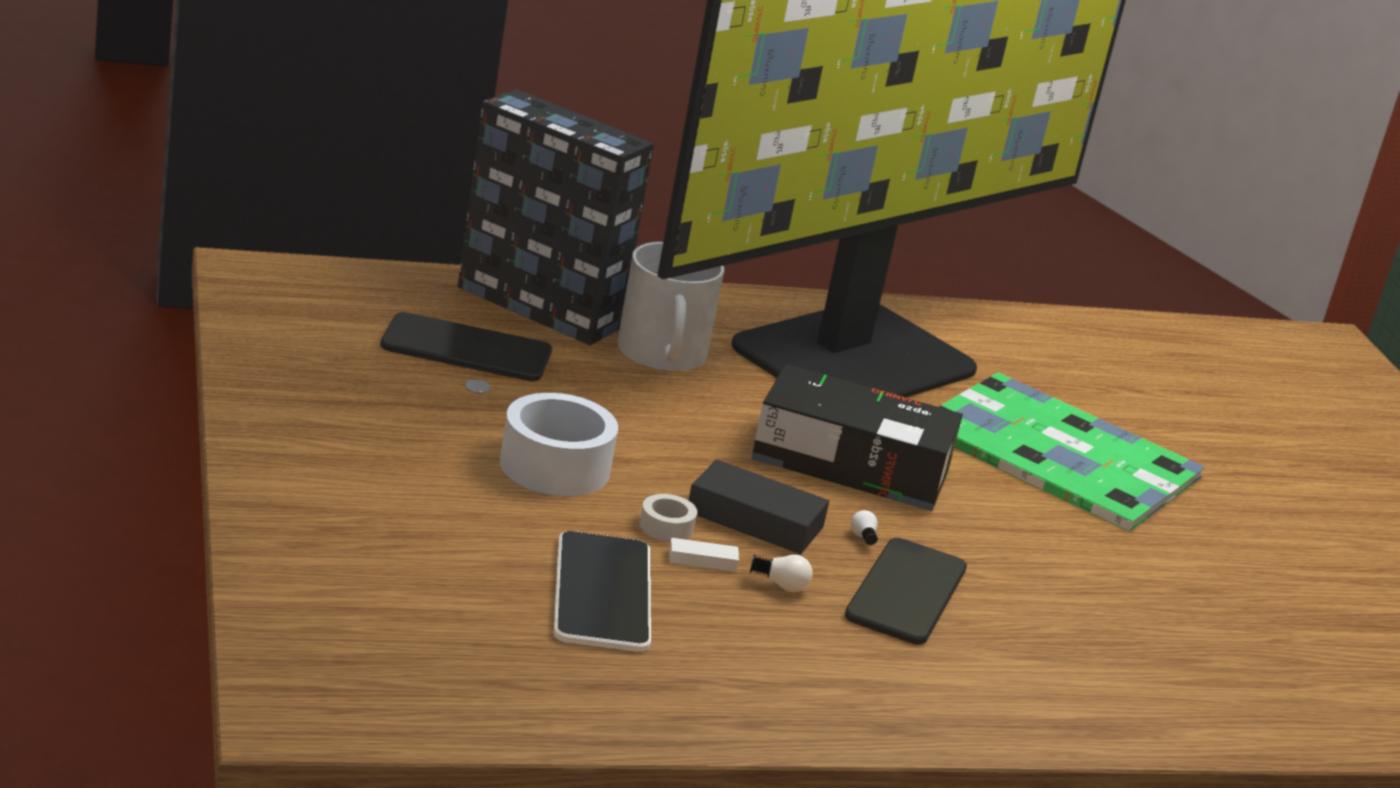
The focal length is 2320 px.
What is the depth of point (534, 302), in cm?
230.1
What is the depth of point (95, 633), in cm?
312.2
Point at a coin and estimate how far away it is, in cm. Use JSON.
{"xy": [478, 386], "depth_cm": 216.4}
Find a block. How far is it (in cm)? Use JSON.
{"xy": [703, 554], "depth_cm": 195.0}
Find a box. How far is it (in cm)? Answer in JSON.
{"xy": [553, 215], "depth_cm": 225.4}
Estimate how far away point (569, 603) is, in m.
1.855
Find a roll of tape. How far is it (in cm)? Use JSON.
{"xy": [558, 444], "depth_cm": 199.9}
